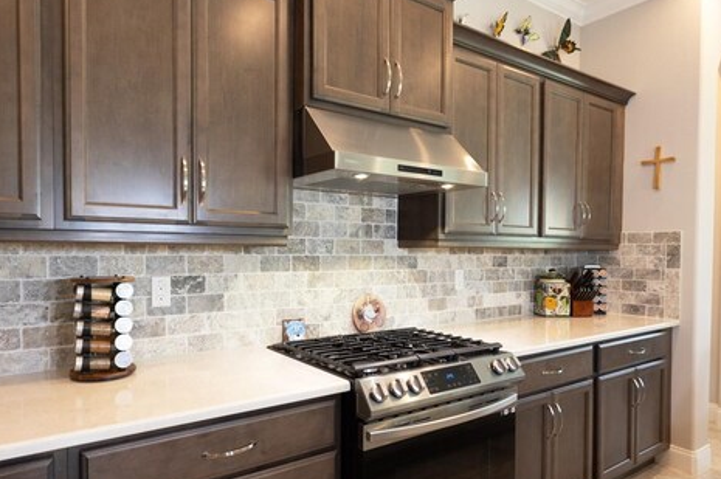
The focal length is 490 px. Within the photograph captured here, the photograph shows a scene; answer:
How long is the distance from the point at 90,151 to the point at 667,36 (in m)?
3.63

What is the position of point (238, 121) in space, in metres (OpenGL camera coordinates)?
(-0.46, 0.43, -1.82)

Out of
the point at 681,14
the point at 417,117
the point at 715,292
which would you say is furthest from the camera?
the point at 715,292

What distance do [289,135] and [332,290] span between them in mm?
822

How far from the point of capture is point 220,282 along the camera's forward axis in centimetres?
207

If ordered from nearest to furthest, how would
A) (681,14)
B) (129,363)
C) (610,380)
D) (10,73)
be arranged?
(10,73)
(129,363)
(610,380)
(681,14)

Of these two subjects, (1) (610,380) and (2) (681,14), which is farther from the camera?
(2) (681,14)

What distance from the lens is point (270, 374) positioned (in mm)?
1716

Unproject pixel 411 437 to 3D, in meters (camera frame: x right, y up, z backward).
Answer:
(0.18, -0.70, -1.73)

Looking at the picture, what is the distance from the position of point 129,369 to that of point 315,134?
42.9 inches

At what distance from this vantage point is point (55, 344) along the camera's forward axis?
1688 mm

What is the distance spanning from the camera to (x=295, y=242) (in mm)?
2290

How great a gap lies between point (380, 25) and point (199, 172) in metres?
1.03

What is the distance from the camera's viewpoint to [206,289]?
6.67 feet

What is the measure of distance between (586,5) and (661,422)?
2960 mm

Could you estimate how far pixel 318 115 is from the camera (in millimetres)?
1942

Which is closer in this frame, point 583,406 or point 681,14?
point 583,406

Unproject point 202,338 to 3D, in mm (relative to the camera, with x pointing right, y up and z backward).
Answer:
(-665, -417, -2017)

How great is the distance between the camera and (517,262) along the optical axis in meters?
3.32

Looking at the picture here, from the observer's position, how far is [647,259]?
344 centimetres

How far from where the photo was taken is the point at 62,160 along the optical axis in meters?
1.46

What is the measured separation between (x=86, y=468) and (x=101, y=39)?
126 cm

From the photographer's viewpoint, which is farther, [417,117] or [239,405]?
[417,117]
